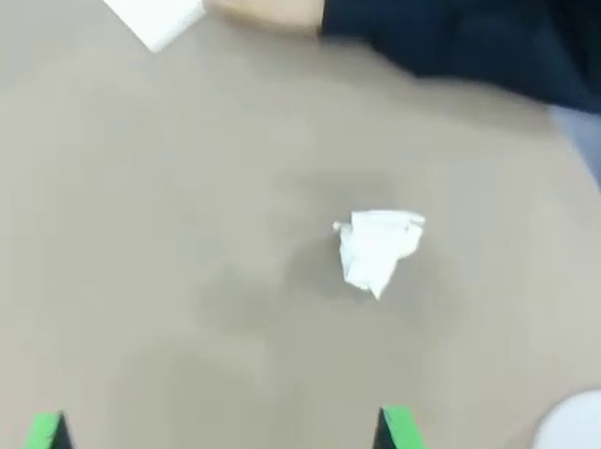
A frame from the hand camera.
### Measure the width of the paper located at <378, 238> from the image.
2.2 inches

### Please tell me the depth of the paper located at <378, 238> as seen from the camera.
15.8 inches

